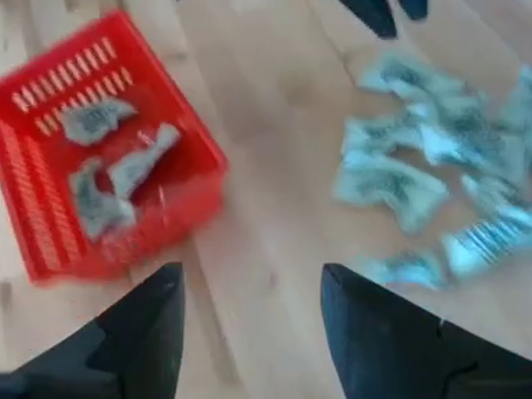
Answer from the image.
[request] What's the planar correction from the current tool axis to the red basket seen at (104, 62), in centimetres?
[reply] Left by 8.6 cm; up by 4.3 cm
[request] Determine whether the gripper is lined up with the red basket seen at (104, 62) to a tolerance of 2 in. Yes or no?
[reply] No
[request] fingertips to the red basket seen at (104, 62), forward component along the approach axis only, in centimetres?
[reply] 22.3 cm
